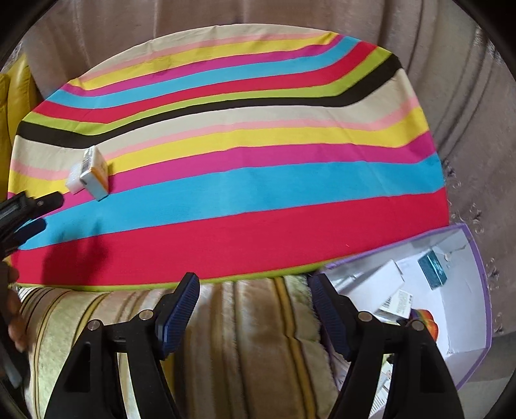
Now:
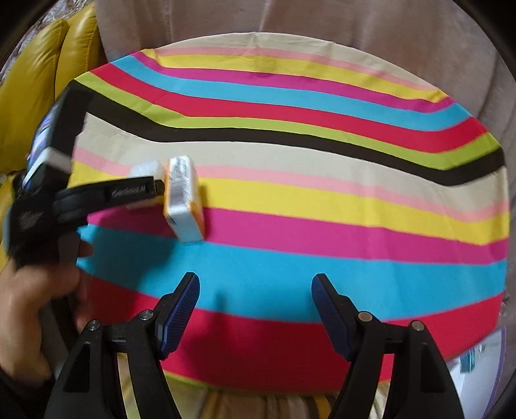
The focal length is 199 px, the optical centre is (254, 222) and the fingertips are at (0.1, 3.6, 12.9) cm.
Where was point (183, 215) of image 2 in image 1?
[87, 175]
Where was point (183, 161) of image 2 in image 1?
[90, 149]
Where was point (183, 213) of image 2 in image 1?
[87, 174]
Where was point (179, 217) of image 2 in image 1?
[85, 178]
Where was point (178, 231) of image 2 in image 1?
[92, 192]
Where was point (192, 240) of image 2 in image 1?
[103, 197]
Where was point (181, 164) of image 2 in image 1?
[89, 151]
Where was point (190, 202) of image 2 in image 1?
[91, 168]
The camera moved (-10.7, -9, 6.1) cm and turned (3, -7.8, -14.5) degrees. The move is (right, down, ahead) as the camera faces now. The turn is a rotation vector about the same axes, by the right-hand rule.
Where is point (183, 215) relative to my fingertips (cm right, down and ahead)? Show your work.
Same point in image 1: (87, 175)
Lens distortion: too large to triangulate
Depth by eye ≈ 14.5 cm
Right of the camera ≈ -5.4 cm
Down from the camera ≈ -0.6 cm
Offset = (right, down, depth) - fingertips = (-5.4, -0.6, 14.5) - (0.1, 3.6, 12.9) = (-5.5, -4.2, 1.6) cm
If I closed now, would that point be between the fingertips? no
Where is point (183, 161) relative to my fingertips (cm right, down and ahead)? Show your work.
Same point in image 1: (90, 149)
Lens distortion: too large to triangulate
Depth by eye ≈ 17.4 cm
Right of the camera ≈ -6.8 cm
Down from the camera ≈ -5.8 cm
Offset = (right, down, depth) - fingertips = (-6.8, -5.8, 17.4) - (0.1, 3.6, 12.9) = (-6.9, -9.4, 4.5) cm
If I closed now, would that point be between the fingertips? no
